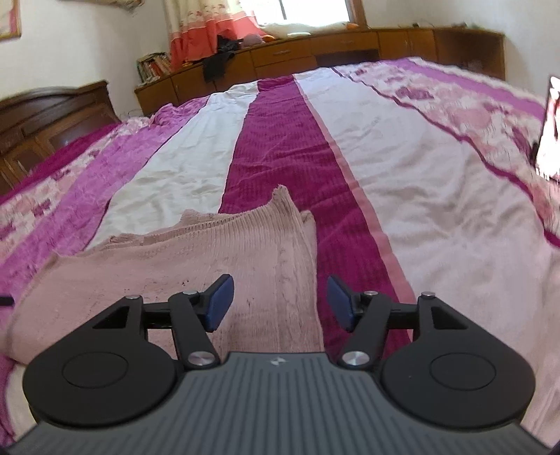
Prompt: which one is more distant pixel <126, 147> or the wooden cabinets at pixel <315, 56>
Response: wooden cabinets at pixel <315, 56>

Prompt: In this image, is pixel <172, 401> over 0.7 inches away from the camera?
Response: yes

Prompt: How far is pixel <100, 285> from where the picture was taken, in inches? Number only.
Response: 10.9

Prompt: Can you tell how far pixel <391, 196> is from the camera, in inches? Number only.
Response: 10.9

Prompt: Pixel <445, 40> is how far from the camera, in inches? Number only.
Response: 56.6

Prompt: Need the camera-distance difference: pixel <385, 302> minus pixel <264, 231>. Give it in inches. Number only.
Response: -7.9

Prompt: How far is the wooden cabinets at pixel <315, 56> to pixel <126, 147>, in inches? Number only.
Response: 70.4

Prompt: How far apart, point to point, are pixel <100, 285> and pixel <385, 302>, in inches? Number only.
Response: 13.3

